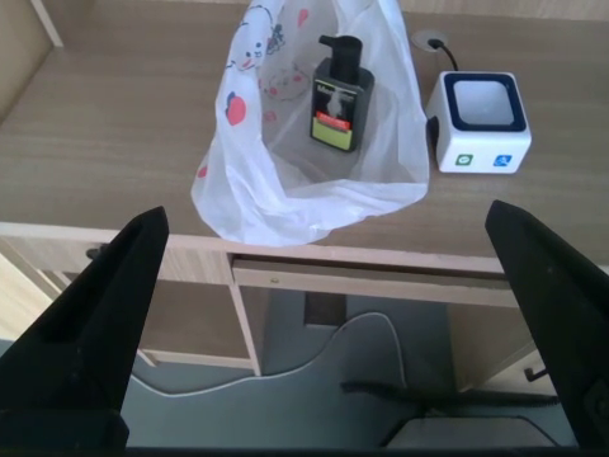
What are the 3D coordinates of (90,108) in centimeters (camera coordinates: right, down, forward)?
(-29.5, -16.5, 57.3)

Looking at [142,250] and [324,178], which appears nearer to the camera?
[142,250]

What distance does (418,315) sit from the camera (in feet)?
3.885

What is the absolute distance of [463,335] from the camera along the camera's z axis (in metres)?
1.072

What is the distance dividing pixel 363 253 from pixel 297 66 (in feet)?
0.953

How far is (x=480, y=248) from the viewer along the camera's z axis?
0.466m

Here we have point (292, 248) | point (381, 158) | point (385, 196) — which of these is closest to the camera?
point (385, 196)

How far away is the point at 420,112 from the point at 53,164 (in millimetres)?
443

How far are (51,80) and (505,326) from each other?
35.70 inches

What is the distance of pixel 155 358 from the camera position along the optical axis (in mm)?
1049

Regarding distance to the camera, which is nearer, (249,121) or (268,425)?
(249,121)

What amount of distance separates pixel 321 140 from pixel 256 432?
0.767 meters

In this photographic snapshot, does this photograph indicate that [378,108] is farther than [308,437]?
No

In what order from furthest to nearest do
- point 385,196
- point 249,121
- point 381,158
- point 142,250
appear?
point 381,158
point 385,196
point 249,121
point 142,250

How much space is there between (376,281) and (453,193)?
0.141 metres

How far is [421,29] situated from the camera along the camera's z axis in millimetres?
708

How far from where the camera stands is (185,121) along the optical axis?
0.564m

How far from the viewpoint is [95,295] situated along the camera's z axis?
0.302 feet

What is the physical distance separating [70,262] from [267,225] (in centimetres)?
33.0

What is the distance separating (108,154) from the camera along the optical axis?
1.720 feet

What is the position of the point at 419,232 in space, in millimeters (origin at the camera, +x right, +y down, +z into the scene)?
(125, 6, 475)

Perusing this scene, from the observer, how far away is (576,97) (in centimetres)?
62.2

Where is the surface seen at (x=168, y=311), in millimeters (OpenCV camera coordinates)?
(-339, 206, 1030)
